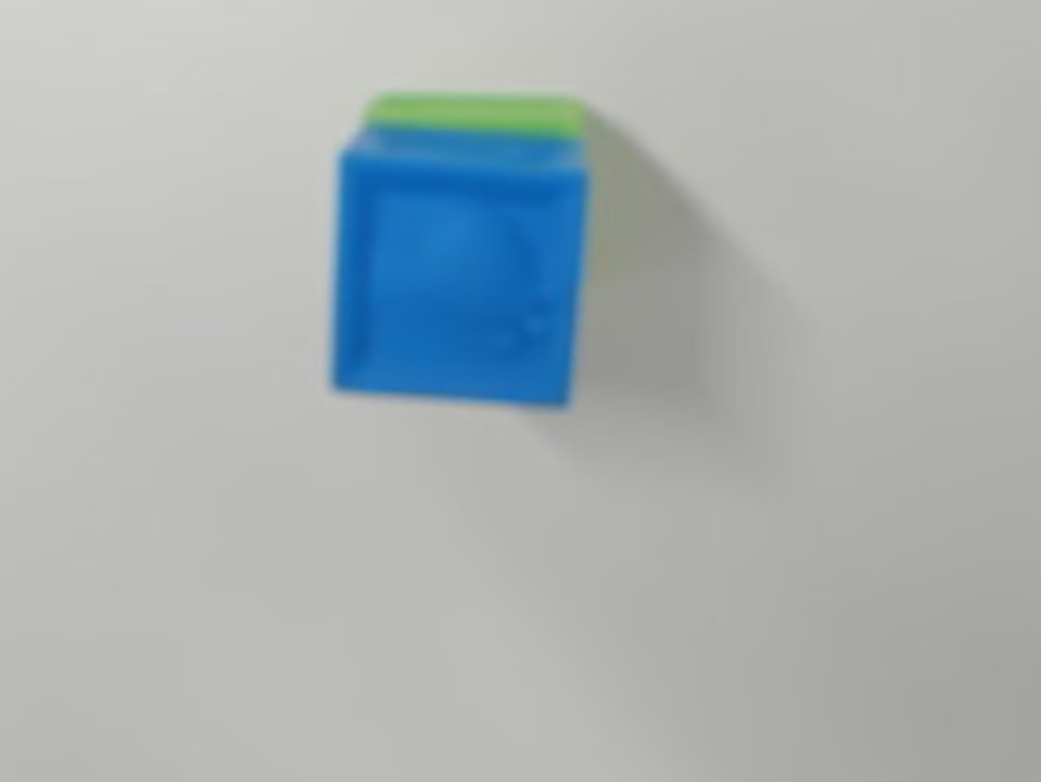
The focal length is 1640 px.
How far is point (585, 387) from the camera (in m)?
0.469
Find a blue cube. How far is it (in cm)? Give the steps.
Location: (458, 222)
Edges: (338, 256), (577, 273)
Size in pixels = sqrt((577 - 338)**2 + (273 - 256)**2) = 240 px
True size ~ 5.2 cm
Depth = focal length * true size / size in pixels = 1640 * 5.2 / 240 = 35.5 cm
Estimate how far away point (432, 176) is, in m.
0.354
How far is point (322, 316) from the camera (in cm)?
46.3
